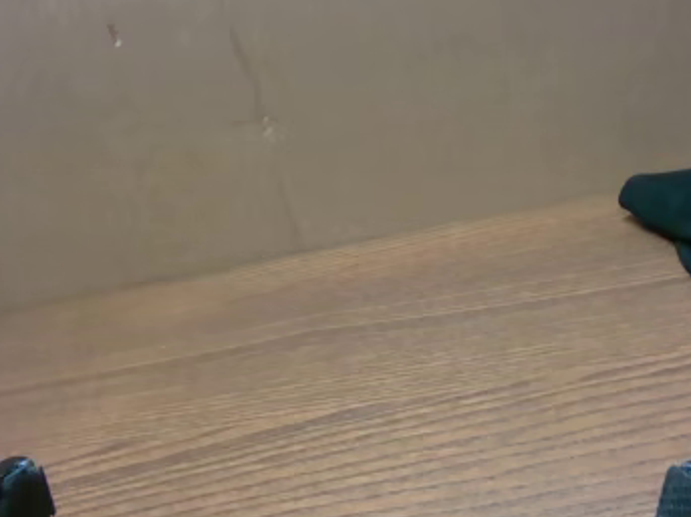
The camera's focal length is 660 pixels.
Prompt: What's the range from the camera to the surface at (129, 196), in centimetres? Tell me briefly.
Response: The estimated depth of the surface at (129, 196) from the camera is 63.2 cm.

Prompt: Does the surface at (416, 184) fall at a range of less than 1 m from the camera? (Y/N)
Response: Y

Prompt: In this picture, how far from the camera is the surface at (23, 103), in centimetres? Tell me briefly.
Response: From where the picture was taken, the surface at (23, 103) is about 59.1 cm away.

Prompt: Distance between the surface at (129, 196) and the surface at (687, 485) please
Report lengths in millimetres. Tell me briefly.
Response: The distance from the surface at (129, 196) to the surface at (687, 485) is 608 mm.

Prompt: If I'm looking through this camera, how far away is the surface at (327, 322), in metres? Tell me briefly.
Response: The surface at (327, 322) sits 0.518 m from the camera.

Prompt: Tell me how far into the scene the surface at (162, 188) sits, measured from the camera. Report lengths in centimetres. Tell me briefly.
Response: In camera coordinates, the surface at (162, 188) has a depth of 62.7 cm.

